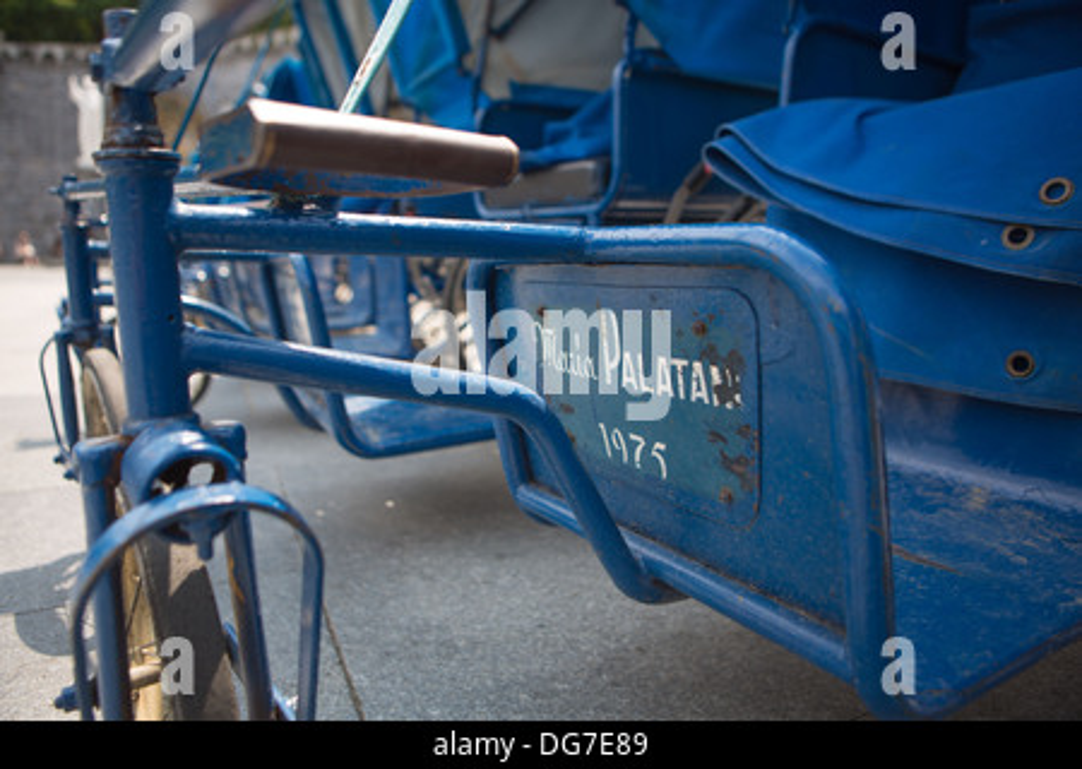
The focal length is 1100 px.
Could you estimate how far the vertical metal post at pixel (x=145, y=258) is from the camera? Estimated at 37.3 inches.
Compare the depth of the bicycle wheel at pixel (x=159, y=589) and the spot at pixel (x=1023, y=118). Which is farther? That's the spot at pixel (x=1023, y=118).
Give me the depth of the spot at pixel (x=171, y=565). Roughly 41.1 inches from the viewpoint.
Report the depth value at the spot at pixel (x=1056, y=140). I'd estimate 53.7 inches.
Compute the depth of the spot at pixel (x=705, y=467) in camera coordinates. Its depth is about 50.3 inches.
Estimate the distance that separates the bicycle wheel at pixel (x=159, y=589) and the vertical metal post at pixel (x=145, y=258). I get 12.6 inches.
